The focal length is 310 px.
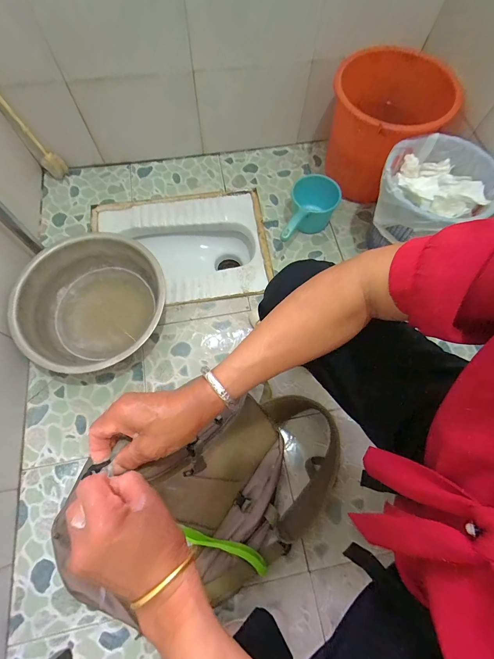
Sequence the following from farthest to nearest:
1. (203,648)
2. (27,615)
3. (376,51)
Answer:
(376,51), (27,615), (203,648)

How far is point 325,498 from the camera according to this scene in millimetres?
677

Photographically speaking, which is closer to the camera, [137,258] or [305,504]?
[305,504]

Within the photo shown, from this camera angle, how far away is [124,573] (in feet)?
0.751

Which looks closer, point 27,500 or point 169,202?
point 27,500

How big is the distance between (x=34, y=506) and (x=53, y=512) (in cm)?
4.4

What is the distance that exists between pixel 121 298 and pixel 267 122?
2.664ft

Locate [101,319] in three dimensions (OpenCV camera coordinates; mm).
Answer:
(-387, -25, 813)

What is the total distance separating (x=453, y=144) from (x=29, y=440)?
3.913 ft

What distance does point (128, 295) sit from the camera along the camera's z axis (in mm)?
846

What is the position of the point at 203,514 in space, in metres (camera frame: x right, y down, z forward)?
(-0.092, 0.388, 0.641)

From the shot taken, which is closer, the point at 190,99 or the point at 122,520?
the point at 122,520

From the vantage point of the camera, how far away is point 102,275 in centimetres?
84.5

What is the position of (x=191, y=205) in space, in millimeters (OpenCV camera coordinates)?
(-178, -402, 989)

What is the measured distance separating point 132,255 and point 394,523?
77.3 centimetres

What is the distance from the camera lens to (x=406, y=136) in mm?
714

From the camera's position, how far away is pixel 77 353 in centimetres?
76.9

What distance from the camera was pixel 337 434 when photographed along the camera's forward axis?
0.715 meters

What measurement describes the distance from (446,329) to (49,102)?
43.48 inches

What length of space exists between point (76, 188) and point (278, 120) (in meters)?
0.717

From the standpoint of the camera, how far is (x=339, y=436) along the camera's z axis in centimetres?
71.4

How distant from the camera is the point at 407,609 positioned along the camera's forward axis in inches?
13.77

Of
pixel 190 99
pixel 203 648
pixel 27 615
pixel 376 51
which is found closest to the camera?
pixel 203 648
